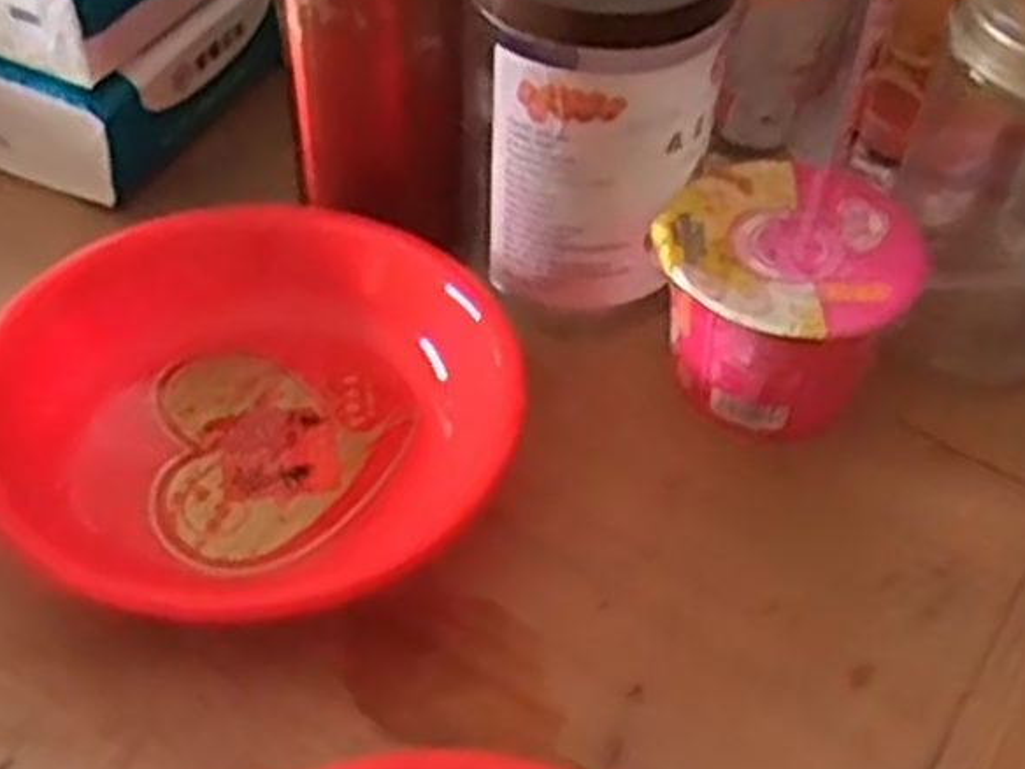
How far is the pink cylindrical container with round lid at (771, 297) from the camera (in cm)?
52.8
